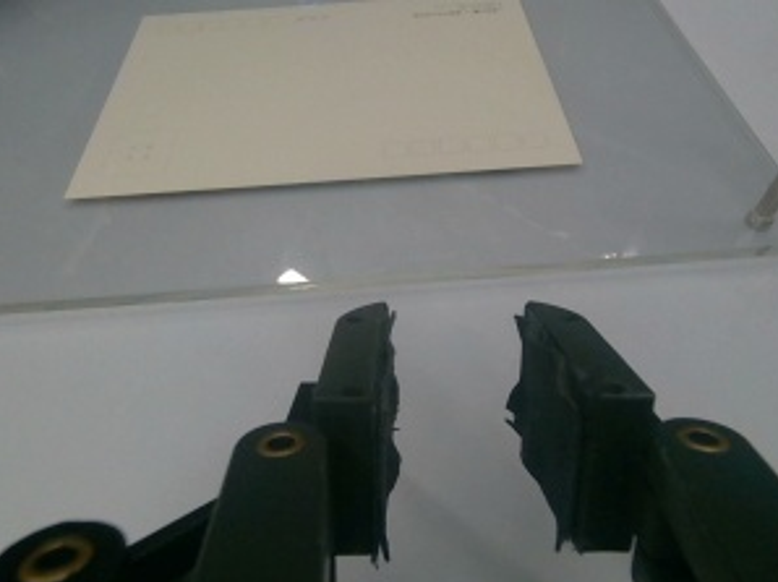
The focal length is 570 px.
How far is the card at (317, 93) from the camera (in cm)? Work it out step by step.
Actual size: about 18.9 cm
Endpoints: (102, 108), (547, 78)
Size in pixels = sqrt((547 - 102)^2 + (108 - 78)^2) = 446 px
Depth = focal length * actual size / size in pixels = 570 * 18.9 / 446 = 24.2 cm
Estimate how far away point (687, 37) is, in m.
0.261
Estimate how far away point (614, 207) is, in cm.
19.5
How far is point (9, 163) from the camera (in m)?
0.218
